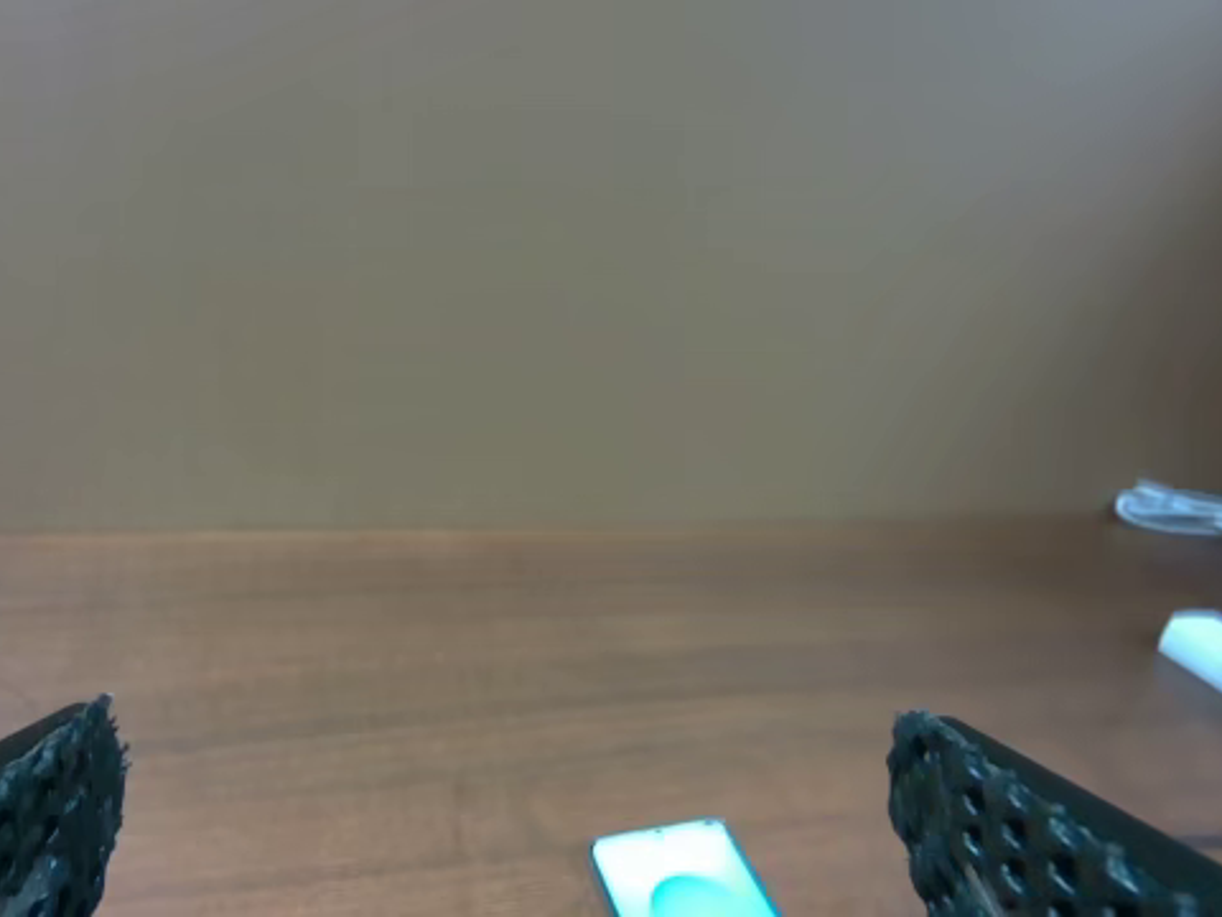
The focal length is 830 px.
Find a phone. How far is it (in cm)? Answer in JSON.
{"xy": [670, 867], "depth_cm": 36.9}
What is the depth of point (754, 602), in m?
0.613
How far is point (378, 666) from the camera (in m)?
0.503
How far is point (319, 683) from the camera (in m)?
0.482
